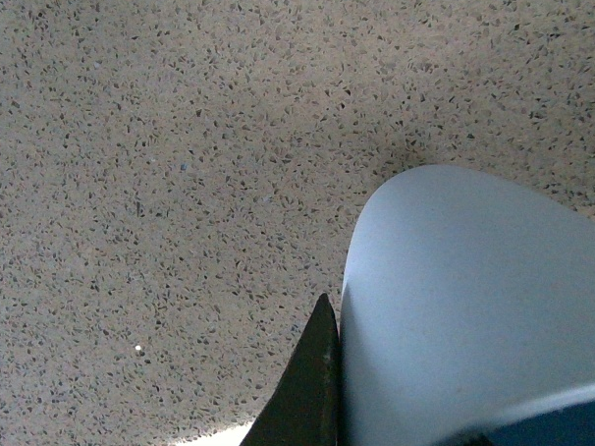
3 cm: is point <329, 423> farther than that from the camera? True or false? True
